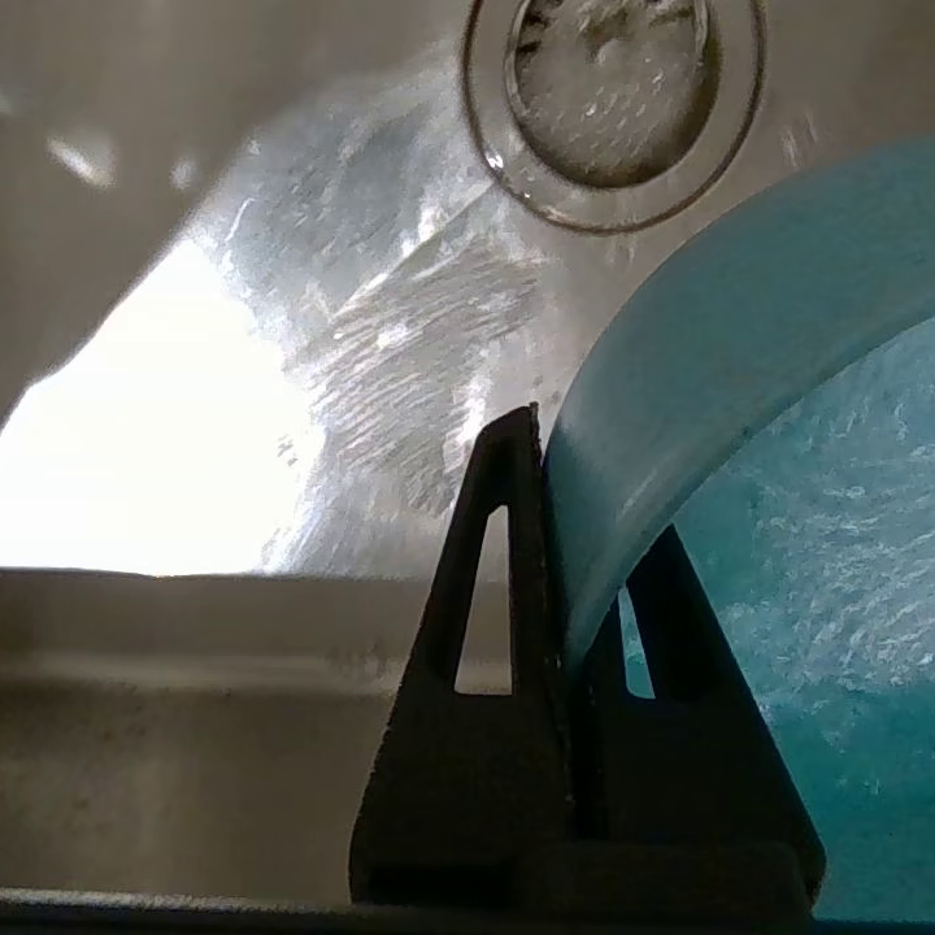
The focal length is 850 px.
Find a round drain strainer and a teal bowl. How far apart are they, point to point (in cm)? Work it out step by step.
Round drain strainer: at (612, 82), depth ≈ 30.1 cm
Teal bowl: at (930, 391), depth ≈ 13.0 cm
Difference across the image ≈ 13.0 cm
Depth difference = 30.1 - 13.0 = 17.1 cm
Straight-line distance = √(difference across the image² + depth difference²) = √(13.0² + 17.1²) = 21.5 cm
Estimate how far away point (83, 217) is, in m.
0.284
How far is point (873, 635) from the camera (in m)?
0.146
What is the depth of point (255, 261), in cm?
30.3
